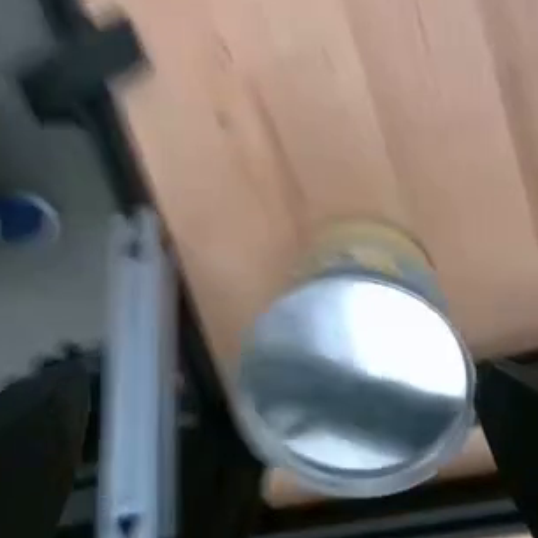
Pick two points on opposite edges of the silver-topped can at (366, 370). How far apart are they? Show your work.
Actual size ≈ 6.4 cm
Opposite edges: (272, 301), (462, 440)
Apparent size = √((462 - 272)² + (440 - 301)²) = 235 px
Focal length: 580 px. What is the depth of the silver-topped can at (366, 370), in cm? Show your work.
Depth = focal length × actual size / apparent size = 580 × 6.4 / 235 = 15.8 cm
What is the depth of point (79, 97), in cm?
25.0
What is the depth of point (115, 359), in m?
0.236
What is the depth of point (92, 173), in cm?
27.0
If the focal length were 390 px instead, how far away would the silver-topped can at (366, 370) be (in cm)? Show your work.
Depth = focal length × actual size / apparent size = 390 × 6.4 / 235 = 10.6 cm
